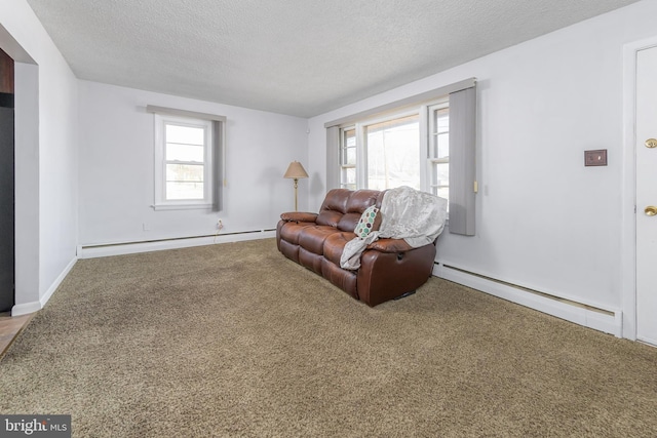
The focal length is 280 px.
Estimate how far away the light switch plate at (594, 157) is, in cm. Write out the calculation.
Edges: (583, 157), (607, 157)
Physical size ~ 18.3 cm
Apparent size = 607 - 583 = 24 px
Depth = focal length * physical size / apparent size = 280 * 18.3 / 24 = 213.5 cm
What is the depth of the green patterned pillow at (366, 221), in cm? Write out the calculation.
Edges: (376, 206), (360, 238)
Physical size ~ 37.0 cm
Apparent size = sqrt((376 - 360)**2 + (238 - 206)**2) = 36 px
Depth = focal length * physical size / apparent size = 280 * 37.0 / 36 = 287.8 cm
